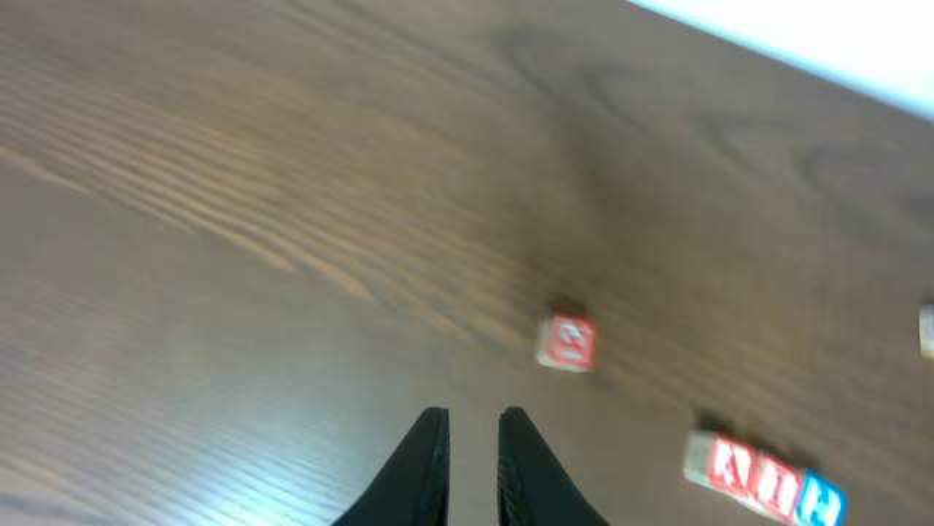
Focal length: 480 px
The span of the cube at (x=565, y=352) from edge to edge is 3.7 centimetres.
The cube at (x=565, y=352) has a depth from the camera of 31.4 centimetres.
